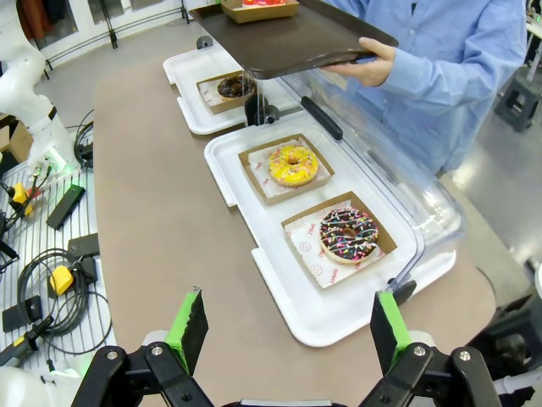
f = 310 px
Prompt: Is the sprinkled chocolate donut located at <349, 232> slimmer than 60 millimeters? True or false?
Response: False.

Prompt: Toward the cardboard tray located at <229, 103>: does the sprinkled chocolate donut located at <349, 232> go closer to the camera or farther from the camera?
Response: Farther.

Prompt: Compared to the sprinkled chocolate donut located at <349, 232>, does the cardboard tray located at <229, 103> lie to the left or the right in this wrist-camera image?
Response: Left.

